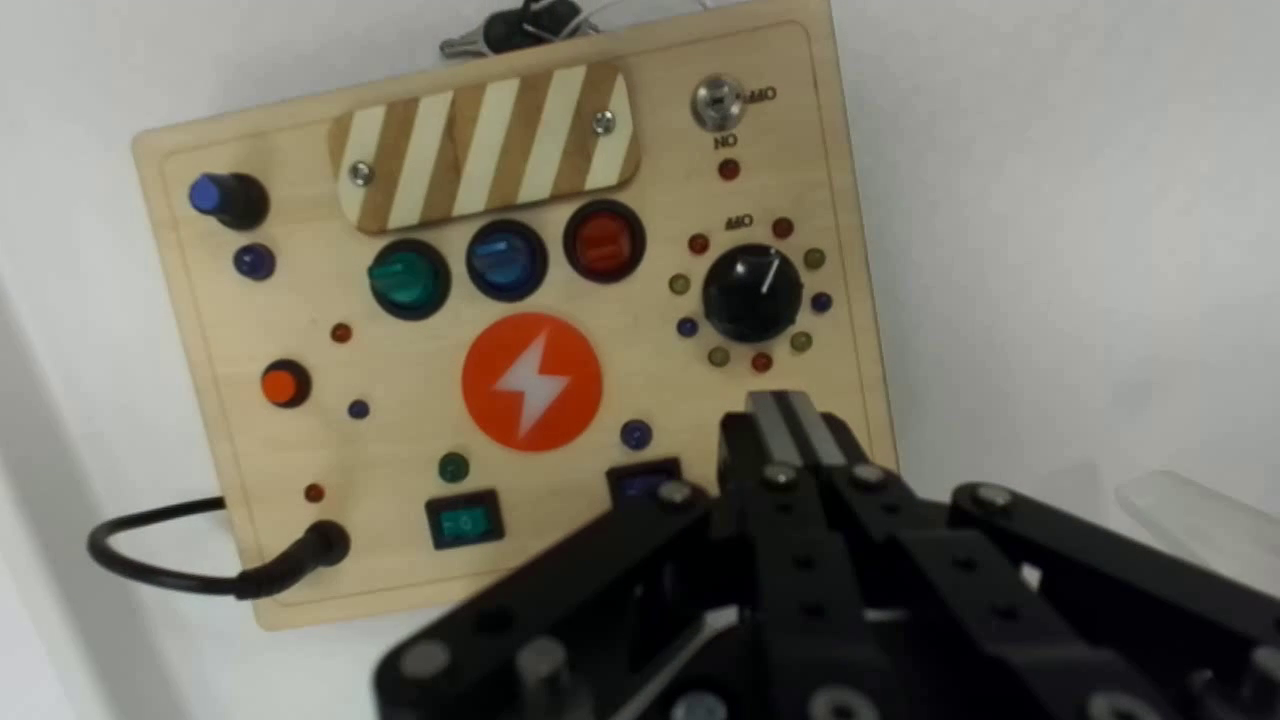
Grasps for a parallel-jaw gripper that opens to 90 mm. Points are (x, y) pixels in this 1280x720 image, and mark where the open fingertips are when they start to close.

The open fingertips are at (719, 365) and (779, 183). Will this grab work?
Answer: No

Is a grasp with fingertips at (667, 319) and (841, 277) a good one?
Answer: Yes

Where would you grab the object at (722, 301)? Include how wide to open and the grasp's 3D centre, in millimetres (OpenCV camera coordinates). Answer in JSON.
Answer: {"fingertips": [[647, 286], [857, 288]], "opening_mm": 57, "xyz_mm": [30, -20, 199]}

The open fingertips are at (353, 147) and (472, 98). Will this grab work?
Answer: No

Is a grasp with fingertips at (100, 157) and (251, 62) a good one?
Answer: No

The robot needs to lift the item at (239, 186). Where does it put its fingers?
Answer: [[235, 267], [242, 134]]

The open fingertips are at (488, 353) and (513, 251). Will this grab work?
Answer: No

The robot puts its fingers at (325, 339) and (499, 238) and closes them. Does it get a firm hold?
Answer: No

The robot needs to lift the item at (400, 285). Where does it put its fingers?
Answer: [[391, 346], [424, 210]]

